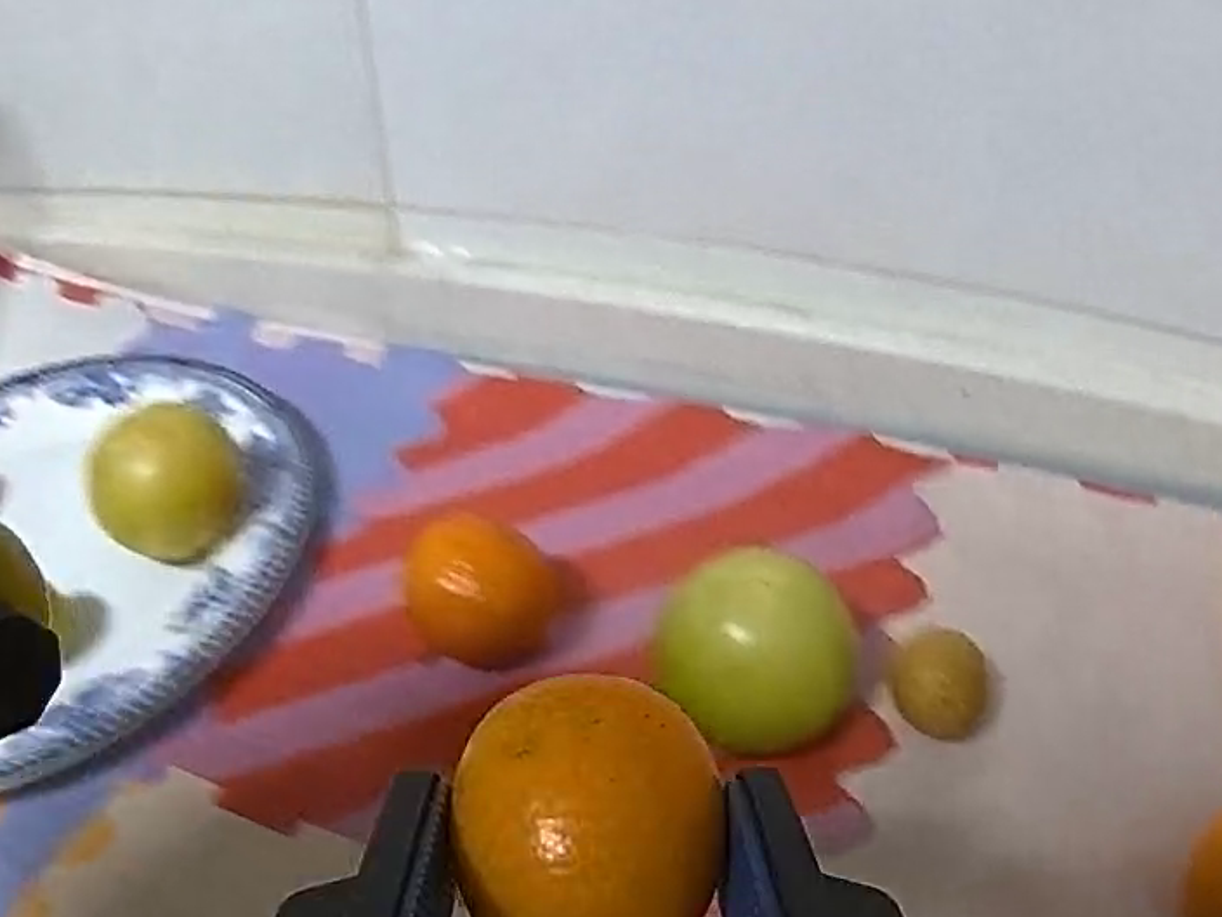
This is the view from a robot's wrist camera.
Smaller in real life: the tangerine located at column 479, row 589 or the small yellowish fruit located at column 939, row 681? -> small yellowish fruit
Pretend the robot grabs the tangerine located at column 479, row 589 and brings it to the pale green fruit located at column 754, row 650. Does the gripper carry it left or right in the frame? -> right
Would a person carrying the small yellowish fruit located at column 939, row 681 over to the pale green fruit located at column 754, row 650 have to move it toward the right or the left side of the photo? -> left
